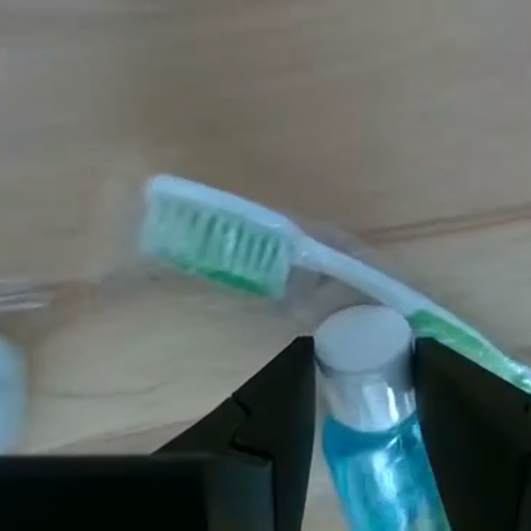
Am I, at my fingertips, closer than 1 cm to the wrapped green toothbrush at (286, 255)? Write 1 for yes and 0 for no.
0
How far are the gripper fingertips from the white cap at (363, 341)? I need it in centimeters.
0.8 cm
